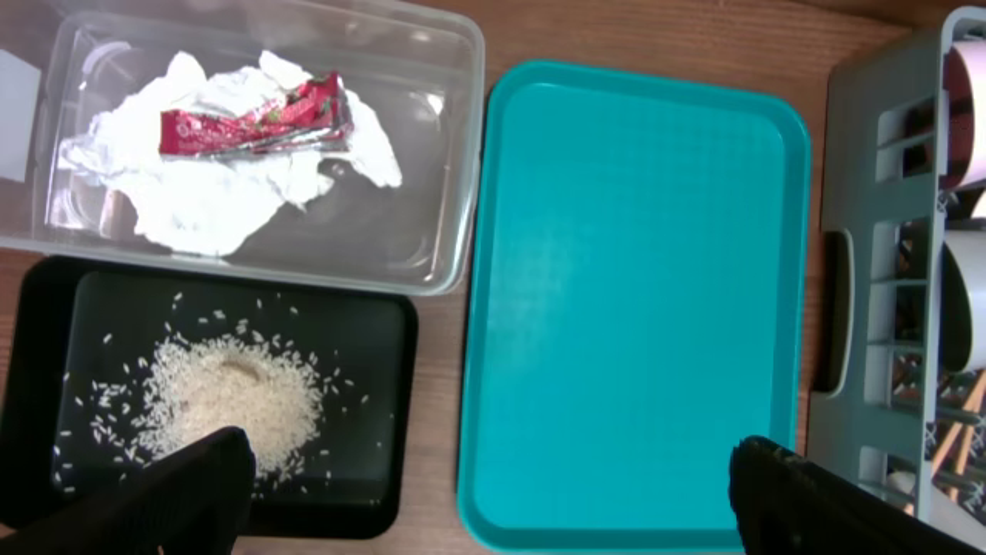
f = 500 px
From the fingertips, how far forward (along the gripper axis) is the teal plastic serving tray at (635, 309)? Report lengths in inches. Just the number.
12.6
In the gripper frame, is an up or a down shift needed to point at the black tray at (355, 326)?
down
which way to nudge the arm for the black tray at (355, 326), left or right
left
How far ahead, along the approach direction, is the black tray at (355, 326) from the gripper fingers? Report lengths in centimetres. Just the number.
27.8
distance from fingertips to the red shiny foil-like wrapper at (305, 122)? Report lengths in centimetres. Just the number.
33.6
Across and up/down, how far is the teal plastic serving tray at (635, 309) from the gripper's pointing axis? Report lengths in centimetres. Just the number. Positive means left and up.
-12.4, -14.8
